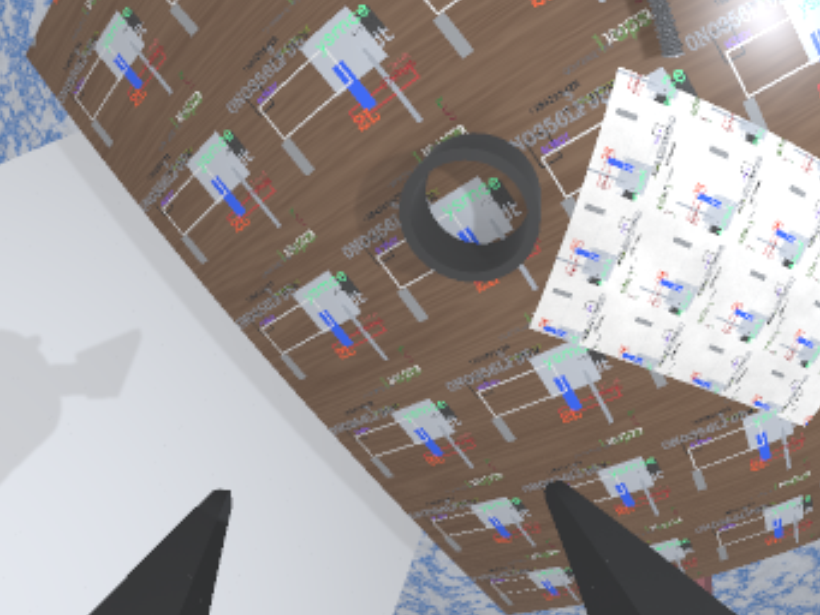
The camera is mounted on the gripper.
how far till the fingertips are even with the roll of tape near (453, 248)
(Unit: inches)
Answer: Approximately 10.2 inches.
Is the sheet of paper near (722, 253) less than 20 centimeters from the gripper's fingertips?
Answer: Nope.
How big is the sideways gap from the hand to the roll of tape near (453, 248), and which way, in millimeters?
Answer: 66 millimeters to the right.
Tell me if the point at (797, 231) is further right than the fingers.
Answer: Yep.
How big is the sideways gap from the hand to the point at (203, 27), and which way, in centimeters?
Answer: 12.3 centimeters to the left.
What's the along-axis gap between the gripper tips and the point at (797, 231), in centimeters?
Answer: Approximately 17.4 centimeters.
